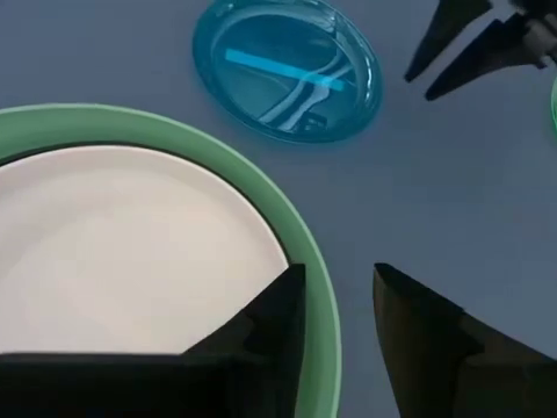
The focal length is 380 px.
In terms of distance from the camera, does point (55, 290) exceed point (515, 267)? Write 1 for yes and 0 for no. 0
In three-dimensional space, how far apart are the small round white plastic plate @ (102, 266) and point (515, 267)? Roughly 30.6 centimetres in a straight line.
Estimate the distance between the camera and the small round white plastic plate @ (102, 266). It's about 22.3 centimetres away.
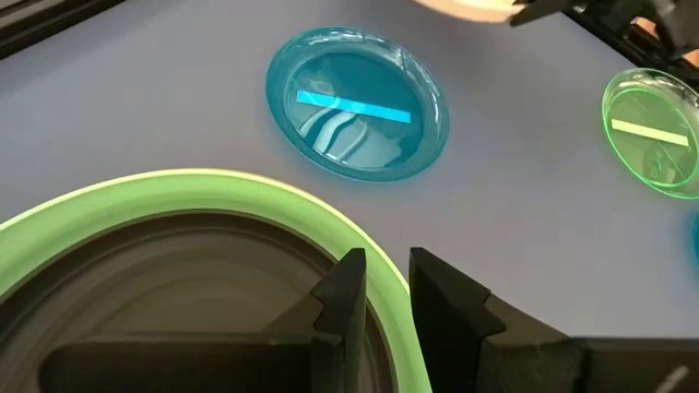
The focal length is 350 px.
In terms of distance from the camera, does the black plate @ (164, 295) exceed point (273, 111)? Write 1 for yes and 0 for no. 0
In three-dimensional space, how far apart are the black plate @ (164, 295) and point (664, 195)? Roughly 47.7 centimetres in a straight line.
Estimate the distance between the camera and point (664, 195). It's about 37.3 centimetres away.
